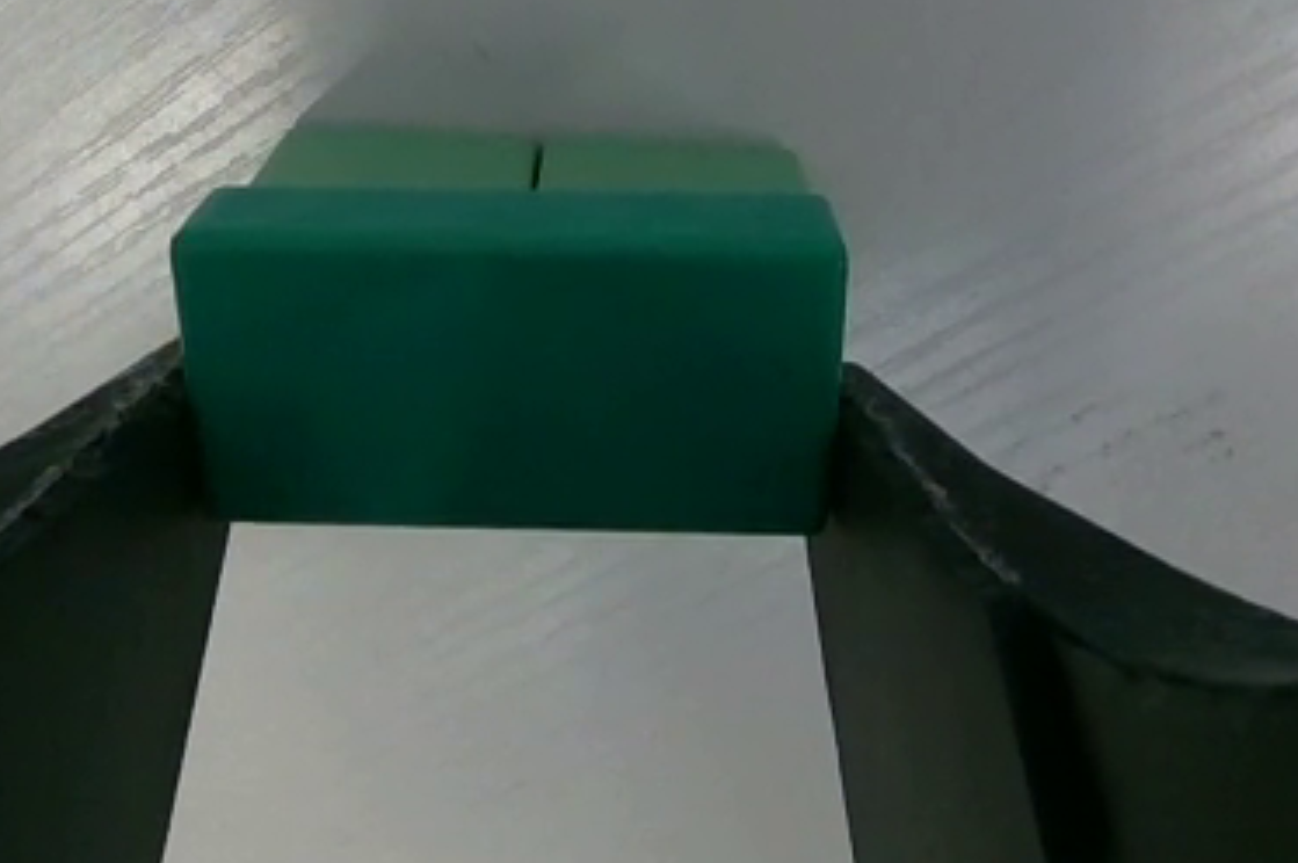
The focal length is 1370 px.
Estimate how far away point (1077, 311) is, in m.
0.169
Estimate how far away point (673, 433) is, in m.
0.124
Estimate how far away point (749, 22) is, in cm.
15.7
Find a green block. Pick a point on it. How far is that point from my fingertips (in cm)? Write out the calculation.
Where the fingertips would meet: at (518, 381), depth ≈ 14.9 cm
Green block: at (499, 356), depth ≈ 12.2 cm
Forward = object depth - fingertip depth = 12.2 - 14.9 = -2.7 cm
Right of the fingertips ≈ -0.1 cm
Down from the fingertips ≈ -0.5 cm
Straight-line distance = √(forward² + right² + down²) = √((-2.7)² + (-0.1)² + (-0.5)²) = 2.7 cm
